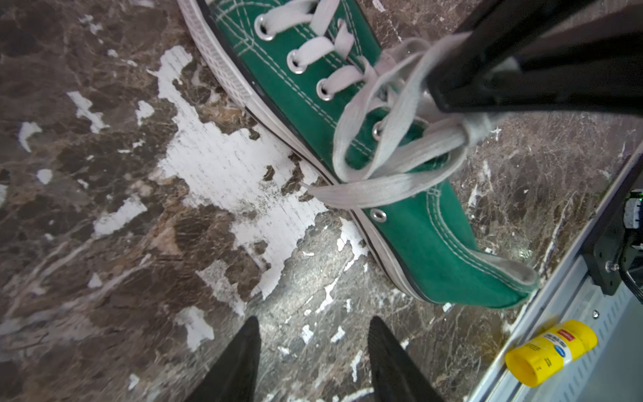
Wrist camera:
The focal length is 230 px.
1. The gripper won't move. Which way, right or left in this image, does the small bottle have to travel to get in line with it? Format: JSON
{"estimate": "left"}
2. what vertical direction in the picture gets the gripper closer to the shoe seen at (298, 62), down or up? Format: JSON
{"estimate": "up"}
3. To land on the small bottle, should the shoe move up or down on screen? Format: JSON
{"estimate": "down"}
